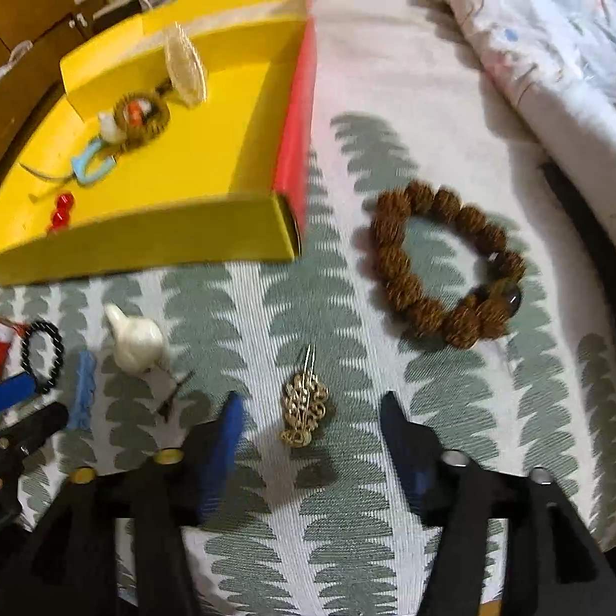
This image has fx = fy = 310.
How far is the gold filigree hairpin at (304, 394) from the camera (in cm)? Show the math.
Physical size ≈ 5.3 cm
Opposite edges: (297, 448), (312, 346)
Apparent size = √((312 - 297)² + (448 - 346)²) = 103 px
Depth = focal length · physical size / apparent size = 310 · 5.3 / 103 = 16.0 cm
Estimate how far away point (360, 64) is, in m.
0.221
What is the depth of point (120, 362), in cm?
14.1
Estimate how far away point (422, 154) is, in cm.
18.5
